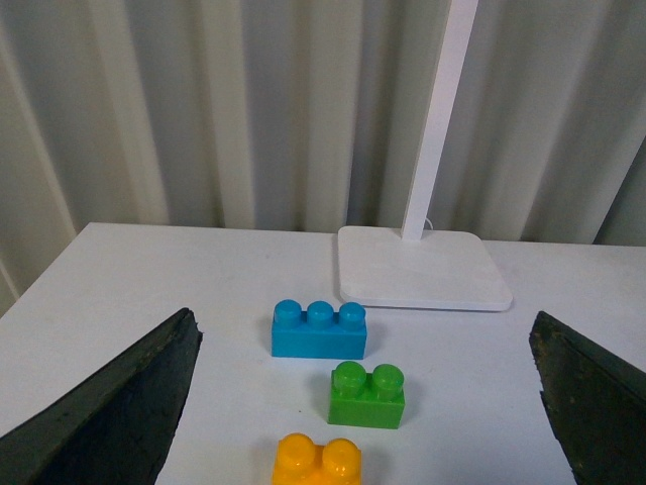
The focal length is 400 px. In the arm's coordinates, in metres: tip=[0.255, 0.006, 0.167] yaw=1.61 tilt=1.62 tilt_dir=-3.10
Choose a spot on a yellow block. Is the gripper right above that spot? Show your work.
Yellow block: at (318, 464)
Where the gripper would land: below the picture
Error right in the picture ≈ -0.007 m
Error up in the picture ≈ 0.101 m
Picture right, in the arm's axes = (cos(yaw), sin(yaw)) = (cos(1.61), sin(1.61)) = (-0.039, 0.999)
Picture up, in the arm's axes = (-sin(yaw), cos(yaw)) = (-0.999, -0.039)
Move = error right × picture right + error up × picture up = -0.007 × (-0.039, 0.999) + 0.101 × (-0.999, -0.039) = (-0.101, -0.011) m
Target = tip + move = (0.255, 0.006) + (-0.101, -0.011) = (0.154, -0.005) m
Distance to move = √((-0.101)² + (-0.011)²) = 0.102 m
Lined up (within 0.02 m)? 0.102 ≥ 0.02, so no
